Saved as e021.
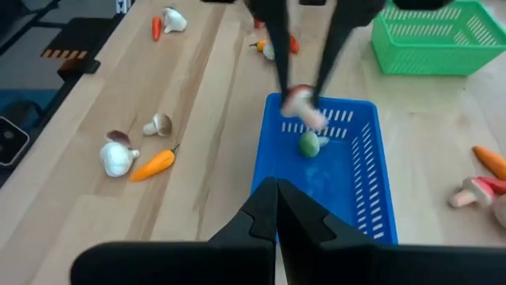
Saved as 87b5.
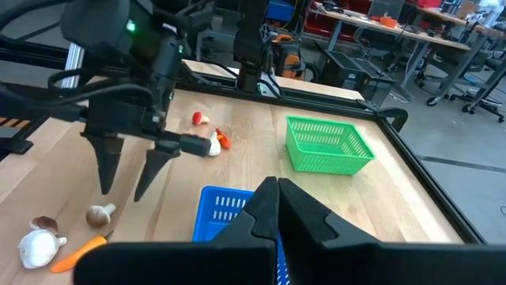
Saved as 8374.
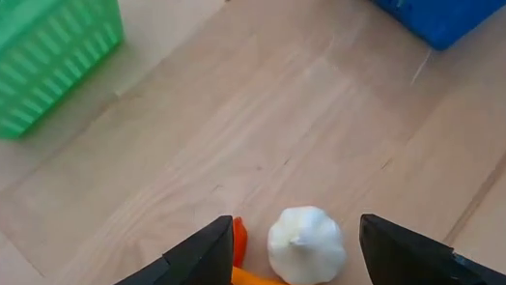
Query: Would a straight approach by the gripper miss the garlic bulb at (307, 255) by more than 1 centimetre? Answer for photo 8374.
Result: Yes.
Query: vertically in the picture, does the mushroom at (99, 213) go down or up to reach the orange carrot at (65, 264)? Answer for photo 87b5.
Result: Down.
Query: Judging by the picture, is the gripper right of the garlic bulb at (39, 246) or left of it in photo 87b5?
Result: Right.
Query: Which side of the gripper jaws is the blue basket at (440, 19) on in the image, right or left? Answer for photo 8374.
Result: Right.
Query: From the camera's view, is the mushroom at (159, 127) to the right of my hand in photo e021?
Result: No.
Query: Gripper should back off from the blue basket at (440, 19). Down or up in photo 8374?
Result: Down.
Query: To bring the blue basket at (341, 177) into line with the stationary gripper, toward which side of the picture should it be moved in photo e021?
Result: Left.
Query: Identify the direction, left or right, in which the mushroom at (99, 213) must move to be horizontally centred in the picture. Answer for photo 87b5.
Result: Right.
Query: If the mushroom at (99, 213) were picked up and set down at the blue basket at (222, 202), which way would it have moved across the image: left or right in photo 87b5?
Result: Right.
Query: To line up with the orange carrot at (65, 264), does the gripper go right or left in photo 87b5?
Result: Left.
